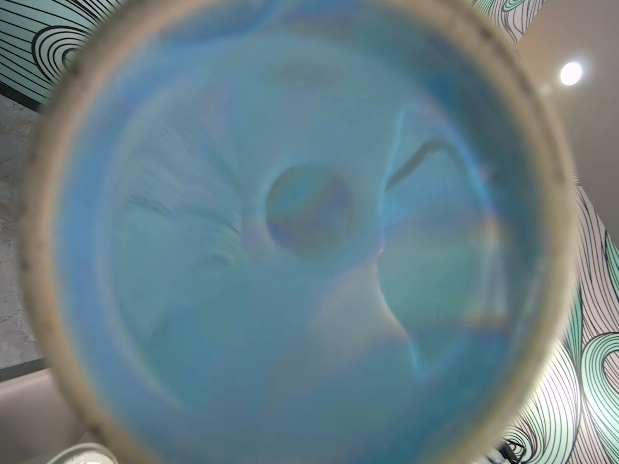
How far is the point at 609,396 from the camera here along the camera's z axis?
1.997 feet

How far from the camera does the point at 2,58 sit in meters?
0.33

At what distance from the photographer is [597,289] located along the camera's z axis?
643 millimetres

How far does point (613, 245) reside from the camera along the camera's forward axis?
655 millimetres

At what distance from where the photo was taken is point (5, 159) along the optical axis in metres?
0.30

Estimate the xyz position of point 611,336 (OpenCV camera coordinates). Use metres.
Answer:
(0.717, 0.233, 0.625)

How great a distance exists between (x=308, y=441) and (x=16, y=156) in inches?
18.07

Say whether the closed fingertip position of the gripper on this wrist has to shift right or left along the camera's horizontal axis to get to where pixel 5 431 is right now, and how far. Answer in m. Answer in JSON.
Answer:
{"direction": "left", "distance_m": 0.263}

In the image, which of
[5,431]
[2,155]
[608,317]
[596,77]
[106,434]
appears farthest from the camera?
[596,77]

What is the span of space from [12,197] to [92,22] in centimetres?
23.0

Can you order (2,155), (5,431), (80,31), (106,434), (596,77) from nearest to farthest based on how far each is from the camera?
1. (106,434)
2. (5,431)
3. (2,155)
4. (80,31)
5. (596,77)

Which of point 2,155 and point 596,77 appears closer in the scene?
point 2,155

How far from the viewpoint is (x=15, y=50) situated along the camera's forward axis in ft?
1.08

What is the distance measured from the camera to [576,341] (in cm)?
63.3

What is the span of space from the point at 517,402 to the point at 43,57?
0.58 meters

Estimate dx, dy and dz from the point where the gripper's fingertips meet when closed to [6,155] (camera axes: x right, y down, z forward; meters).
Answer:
(-0.358, -0.139, 0.213)

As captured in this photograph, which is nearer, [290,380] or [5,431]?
[290,380]

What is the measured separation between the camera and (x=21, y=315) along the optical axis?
25.9cm

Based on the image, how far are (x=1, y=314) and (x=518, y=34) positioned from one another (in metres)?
1.09

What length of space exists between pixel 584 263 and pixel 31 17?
1115 mm

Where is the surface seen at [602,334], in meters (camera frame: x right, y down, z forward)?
(0.700, 0.228, 0.628)

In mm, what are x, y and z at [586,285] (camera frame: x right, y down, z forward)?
(680, 122, 648)

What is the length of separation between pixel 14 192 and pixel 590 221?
3.654ft

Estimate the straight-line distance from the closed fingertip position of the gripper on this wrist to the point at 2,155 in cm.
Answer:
43.5

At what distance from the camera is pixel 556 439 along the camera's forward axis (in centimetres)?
61.2

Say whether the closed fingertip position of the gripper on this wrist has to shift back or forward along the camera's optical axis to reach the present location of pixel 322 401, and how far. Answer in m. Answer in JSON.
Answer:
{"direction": "back", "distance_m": 0.044}

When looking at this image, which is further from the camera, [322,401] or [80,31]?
[80,31]
